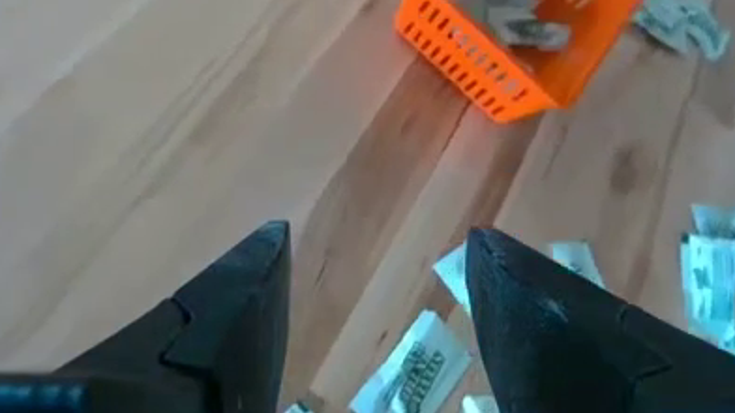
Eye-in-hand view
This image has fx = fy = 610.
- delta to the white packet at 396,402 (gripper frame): right 19 mm / down 148 mm / forward 127 mm
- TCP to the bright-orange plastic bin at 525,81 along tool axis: 216 mm
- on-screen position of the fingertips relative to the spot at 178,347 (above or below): above
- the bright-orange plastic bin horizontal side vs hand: right
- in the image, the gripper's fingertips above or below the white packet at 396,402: above
